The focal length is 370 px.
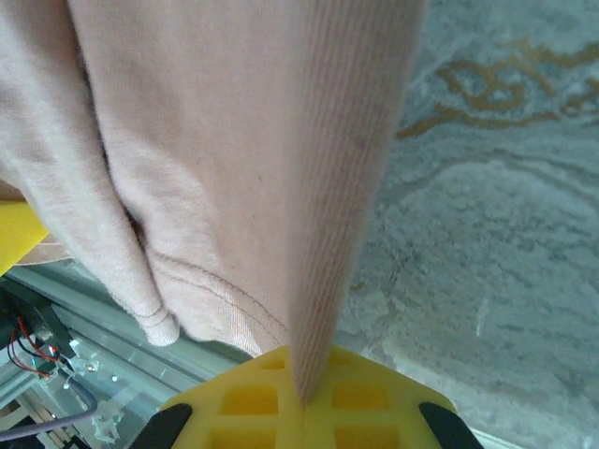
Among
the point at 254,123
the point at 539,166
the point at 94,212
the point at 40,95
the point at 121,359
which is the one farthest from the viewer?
the point at 121,359

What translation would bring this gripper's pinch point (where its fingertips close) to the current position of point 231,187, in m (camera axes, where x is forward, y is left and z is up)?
(0.003, 0.019, 0.045)

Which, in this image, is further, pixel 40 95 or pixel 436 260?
pixel 40 95

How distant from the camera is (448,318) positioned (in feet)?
0.26

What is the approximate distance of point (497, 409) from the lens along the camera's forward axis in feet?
0.28

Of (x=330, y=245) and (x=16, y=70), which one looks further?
(x=16, y=70)

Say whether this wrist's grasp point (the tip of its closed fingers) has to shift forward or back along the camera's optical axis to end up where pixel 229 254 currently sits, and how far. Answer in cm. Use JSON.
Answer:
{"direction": "forward", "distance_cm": 2.0}

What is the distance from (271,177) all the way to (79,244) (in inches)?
3.98

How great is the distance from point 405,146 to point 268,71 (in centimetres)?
3.0

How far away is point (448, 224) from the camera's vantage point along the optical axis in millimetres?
69

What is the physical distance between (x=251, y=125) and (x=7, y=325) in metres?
0.39

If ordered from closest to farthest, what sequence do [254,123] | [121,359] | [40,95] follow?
[254,123], [40,95], [121,359]

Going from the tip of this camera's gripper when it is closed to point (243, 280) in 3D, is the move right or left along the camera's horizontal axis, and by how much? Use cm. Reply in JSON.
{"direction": "left", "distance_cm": 1.9}

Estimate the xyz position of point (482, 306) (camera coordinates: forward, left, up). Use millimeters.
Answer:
(74, -37, -17)

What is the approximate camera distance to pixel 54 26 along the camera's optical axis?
9.2cm

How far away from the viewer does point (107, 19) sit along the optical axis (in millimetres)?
86

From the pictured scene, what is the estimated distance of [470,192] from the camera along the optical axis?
64mm

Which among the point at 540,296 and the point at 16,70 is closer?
the point at 540,296

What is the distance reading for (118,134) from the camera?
10.7 cm

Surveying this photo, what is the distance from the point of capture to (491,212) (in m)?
0.06

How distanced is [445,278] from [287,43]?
0.180 ft

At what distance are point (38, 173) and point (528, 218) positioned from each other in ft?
0.47

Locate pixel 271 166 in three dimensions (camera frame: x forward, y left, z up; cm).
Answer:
(8.2, 0.6, 1.3)

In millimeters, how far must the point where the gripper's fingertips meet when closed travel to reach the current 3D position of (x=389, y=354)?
23

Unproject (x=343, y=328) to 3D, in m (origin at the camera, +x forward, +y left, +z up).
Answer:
(0.103, -0.012, -0.029)

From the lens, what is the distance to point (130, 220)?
5.34 inches

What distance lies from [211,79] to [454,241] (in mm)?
62
